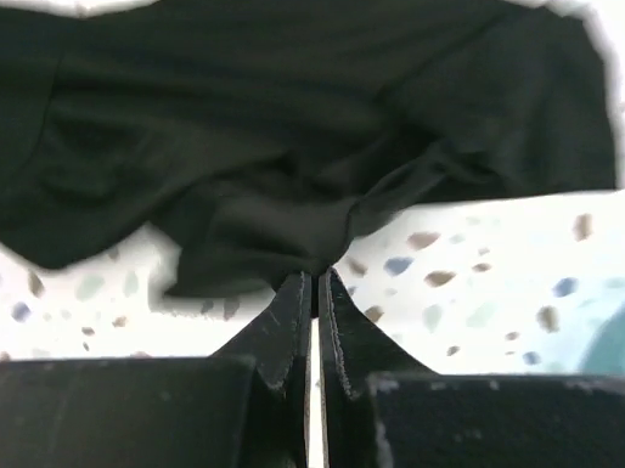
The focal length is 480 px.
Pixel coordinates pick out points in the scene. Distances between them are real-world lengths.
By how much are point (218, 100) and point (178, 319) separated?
0.562 feet

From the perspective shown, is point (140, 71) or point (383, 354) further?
point (140, 71)

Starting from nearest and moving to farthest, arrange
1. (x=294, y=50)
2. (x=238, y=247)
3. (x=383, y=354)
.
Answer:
(x=383, y=354)
(x=238, y=247)
(x=294, y=50)

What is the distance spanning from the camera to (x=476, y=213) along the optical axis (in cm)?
34.9

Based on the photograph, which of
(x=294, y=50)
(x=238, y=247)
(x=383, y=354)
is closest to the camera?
(x=383, y=354)

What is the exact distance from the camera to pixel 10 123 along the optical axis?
0.378 meters

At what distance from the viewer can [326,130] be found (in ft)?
1.155

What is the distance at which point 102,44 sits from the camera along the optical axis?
1.219 feet

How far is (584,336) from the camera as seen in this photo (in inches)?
13.31

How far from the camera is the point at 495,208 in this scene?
0.347 meters

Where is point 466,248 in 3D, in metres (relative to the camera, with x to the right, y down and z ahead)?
(0.113, 0.011, 0.349)

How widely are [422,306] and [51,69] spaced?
33.7 centimetres

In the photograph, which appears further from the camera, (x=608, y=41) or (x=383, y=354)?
(x=608, y=41)

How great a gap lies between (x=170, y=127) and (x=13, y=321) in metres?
0.207

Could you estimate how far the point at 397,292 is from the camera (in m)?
0.355

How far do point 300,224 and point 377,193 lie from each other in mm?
60

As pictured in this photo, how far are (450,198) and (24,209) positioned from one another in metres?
0.329

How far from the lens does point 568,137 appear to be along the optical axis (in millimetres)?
339

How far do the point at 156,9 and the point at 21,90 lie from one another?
125 millimetres

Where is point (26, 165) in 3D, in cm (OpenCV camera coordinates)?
(-22.4, -5.3, 37.3)

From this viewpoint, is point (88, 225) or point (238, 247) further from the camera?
point (88, 225)

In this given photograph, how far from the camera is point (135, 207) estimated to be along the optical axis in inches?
14.29

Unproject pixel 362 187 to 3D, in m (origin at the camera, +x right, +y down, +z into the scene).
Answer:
(0.036, -0.033, 0.344)
